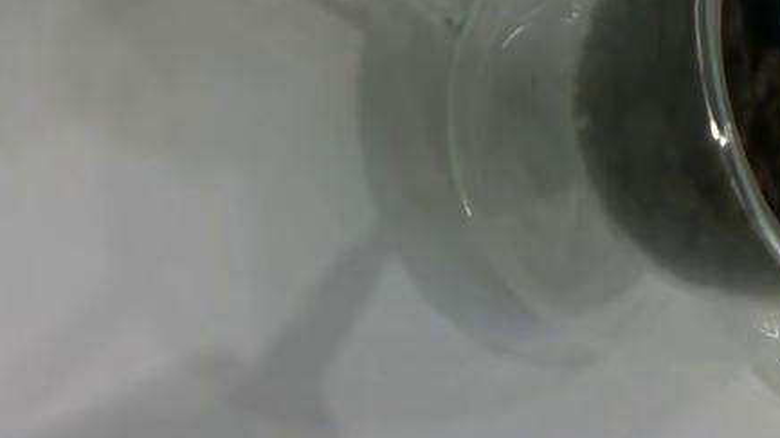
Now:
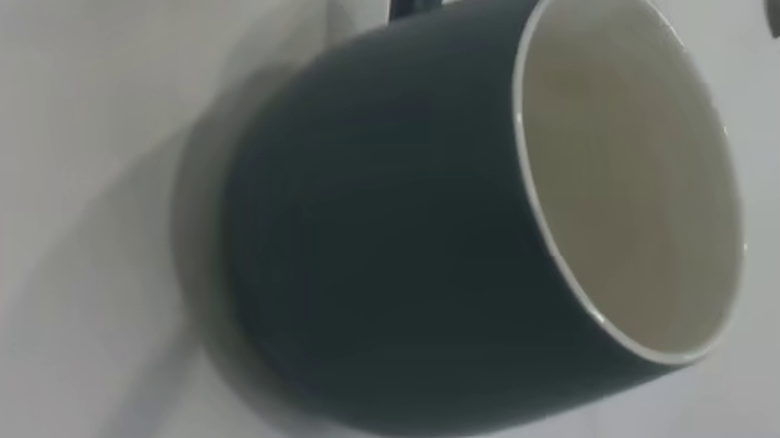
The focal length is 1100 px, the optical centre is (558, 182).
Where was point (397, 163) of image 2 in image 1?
out of view
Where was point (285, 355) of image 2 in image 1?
out of view
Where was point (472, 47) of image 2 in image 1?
out of view
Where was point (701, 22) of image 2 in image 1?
out of view
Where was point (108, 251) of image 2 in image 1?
out of view
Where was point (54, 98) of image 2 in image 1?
out of view
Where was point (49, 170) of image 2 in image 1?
out of view
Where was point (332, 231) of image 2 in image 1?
out of view
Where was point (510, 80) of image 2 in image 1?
out of view
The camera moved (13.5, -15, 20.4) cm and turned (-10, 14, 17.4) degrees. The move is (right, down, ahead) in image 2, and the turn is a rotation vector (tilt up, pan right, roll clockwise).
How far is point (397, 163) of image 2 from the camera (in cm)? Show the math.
Match in image 1: out of view, so can't triangulate
Estimated depth: about 21.0 cm
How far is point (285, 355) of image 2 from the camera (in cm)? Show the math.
Match in image 1: out of view, so can't triangulate
Estimated depth: about 24.4 cm
